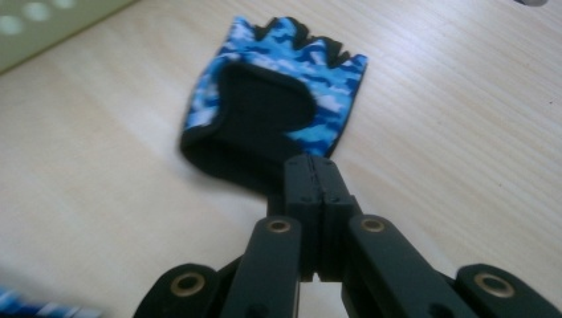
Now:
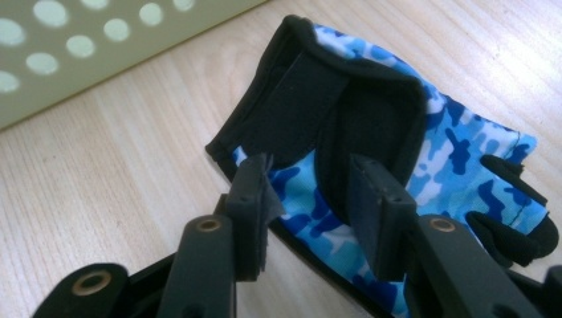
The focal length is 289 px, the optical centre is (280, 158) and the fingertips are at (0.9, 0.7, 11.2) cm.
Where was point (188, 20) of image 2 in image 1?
out of view
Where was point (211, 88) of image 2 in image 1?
[146, 40]
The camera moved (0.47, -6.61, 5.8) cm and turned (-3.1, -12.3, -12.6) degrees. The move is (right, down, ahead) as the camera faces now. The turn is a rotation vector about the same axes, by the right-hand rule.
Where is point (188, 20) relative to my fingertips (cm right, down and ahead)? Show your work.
In image 1: out of view, so can't triangulate
Depth by eye ≈ 13.1 cm
Right of the camera = (x − centre x) × depth / focal length = (188 − 280) × 13.1 / 289 = -4.2 cm
Down from the camera = (y − centre y) × depth / focal length = (20 − 158) × 13.1 / 289 = -6.3 cm
From the fingertips = (right, down, depth) − fingertips = (-4.2, -6.3, 13.1) − (0.9, 0.7, 11.2) = (-5.1, -7.0, 1.9) cm
Between the fingers? no
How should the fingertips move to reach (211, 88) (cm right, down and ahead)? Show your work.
In image 1: (146, 40)
Lens distortion: small
Corrected for the turn = (146, 40) rotated by (3.1, 12.3, 12.6) degrees = (241, 10)
Disparity in y = 10 − 88 = -78 px
Pixels from centre = 10 − 158 = -148 px
Depth = (focal length × move down − pixels from centre × move ahead) / disparity = (289 × (-6.61) − (-148) × 5.8) / (-78) = (-1910.29 − (-858.4)) / (-78) = -1051.89 / (-78) = 13.5 cm
Right of the camera = (x − centre x) × depth / focal length = (211 − 280) × 13.5 / 289 = -3.2 cm
Down from the camera = (y − centre y) × depth / focal length = (88 − 158) × 13.5 / 289 = -3.3 cm
From the fingertips = (right, down, depth) − fingertips = (-3.2, -3.3, 13.5) − (0.9, 0.7, 11.2) = (-4.1, -4.0, 2.3) cm
Between the fingers? no
